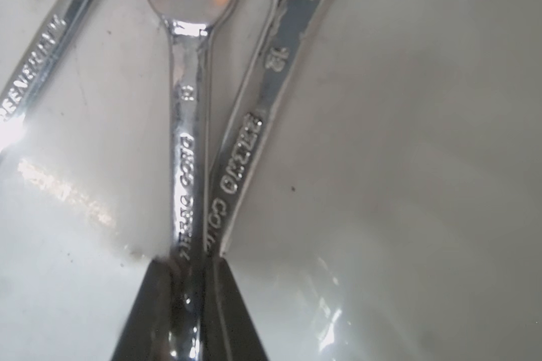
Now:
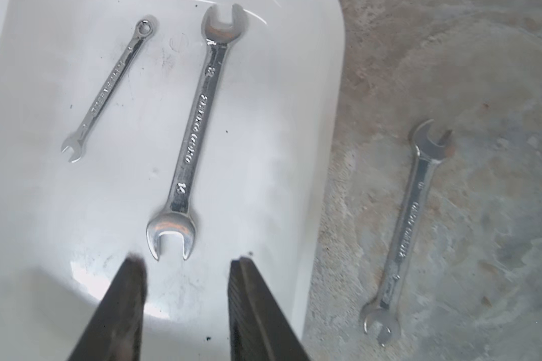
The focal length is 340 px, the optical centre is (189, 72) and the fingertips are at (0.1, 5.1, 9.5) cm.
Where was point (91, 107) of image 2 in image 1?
out of view
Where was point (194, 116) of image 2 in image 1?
[221, 161]
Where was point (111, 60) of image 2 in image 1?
[32, 4]
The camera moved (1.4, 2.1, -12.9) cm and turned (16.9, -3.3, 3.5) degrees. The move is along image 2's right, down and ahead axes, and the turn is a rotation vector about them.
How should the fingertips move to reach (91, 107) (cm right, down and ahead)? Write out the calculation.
Same point in image 1: out of view, so can't triangulate
Estimated depth: about 22.0 cm
Right of the camera: about -6.3 cm
Down from the camera: about 2.1 cm
From the fingertips = (right, down, depth) - fingertips = (-6.3, 2.1, 22.0) - (0.1, 5.1, 9.5) = (-6.4, -3.0, 12.5) cm
Between the fingers? no
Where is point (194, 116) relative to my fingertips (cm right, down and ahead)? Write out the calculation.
Same point in image 1: (221, 161)
Lens distortion: small
Corrected for the turn = (221, 161) rotated by (-16.9, 3.3, -3.5) degrees = (256, 279)
Parallax in y = 279 - 116 = 163 px
Pixels from centre = 279 - 72 = 207 px
Depth = (focal length * move down - pixels from centre * move ahead) / parallax = (340 * 2.1 - 207 * (-12.9)) / 163 = (714 - (-2670.3)) / 163 = 3384.3 / 163 = 20.8 cm
Right of the camera: about 0.3 cm
Down from the camera: about 2.5 cm
From the fingertips = (right, down, depth) - fingertips = (0.3, 2.5, 20.8) - (0.1, 5.1, 9.5) = (0.2, -2.6, 11.3) cm
Between the fingers? no
